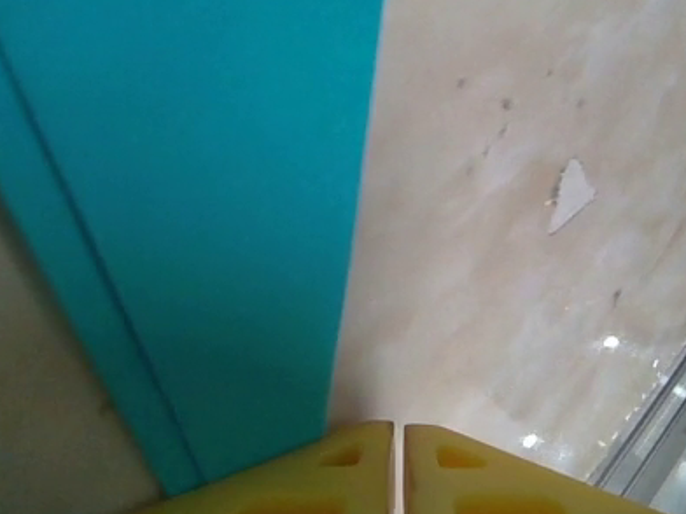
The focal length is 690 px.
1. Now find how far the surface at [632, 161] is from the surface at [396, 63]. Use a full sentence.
Taking depth into account, the surface at [396, 63] and the surface at [632, 161] are 8 cm apart.
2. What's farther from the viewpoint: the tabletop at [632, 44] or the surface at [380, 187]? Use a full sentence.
In this photo, of the tabletop at [632, 44] and the surface at [380, 187], the more distant one is the tabletop at [632, 44].
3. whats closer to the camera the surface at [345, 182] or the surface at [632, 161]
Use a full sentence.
Of the surface at [345, 182] and the surface at [632, 161], the one in front from the camera's view is the surface at [345, 182].
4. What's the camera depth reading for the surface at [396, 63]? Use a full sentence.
The surface at [396, 63] has a depth from the camera of 7 cm.
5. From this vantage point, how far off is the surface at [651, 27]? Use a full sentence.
The surface at [651, 27] sits 12 cm from the camera.
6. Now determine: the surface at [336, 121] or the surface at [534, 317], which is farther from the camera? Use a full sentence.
Ranking the surface at [336, 121] and the surface at [534, 317] by depth, the farther comes out as the surface at [534, 317].
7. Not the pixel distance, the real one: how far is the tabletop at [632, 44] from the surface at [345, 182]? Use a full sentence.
The straight-line distance between the tabletop at [632, 44] and the surface at [345, 182] is 7 cm.
